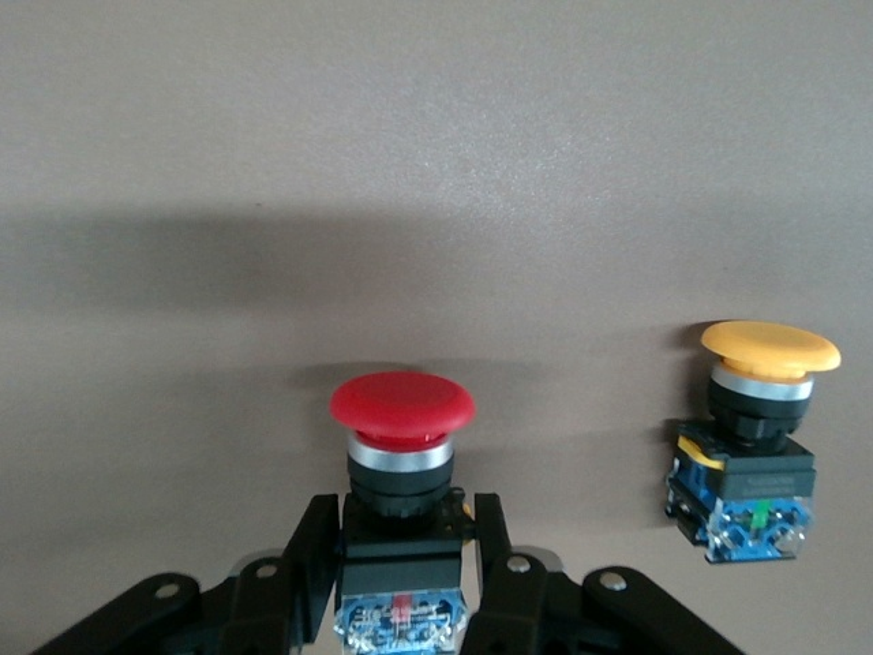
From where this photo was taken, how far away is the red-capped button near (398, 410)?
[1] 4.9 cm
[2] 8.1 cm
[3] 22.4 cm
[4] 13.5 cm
4
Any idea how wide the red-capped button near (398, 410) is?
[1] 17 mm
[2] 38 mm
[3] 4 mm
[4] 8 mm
2
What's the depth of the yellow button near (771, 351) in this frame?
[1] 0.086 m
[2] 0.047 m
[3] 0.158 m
3
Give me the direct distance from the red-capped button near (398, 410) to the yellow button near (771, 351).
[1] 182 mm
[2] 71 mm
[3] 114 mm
3
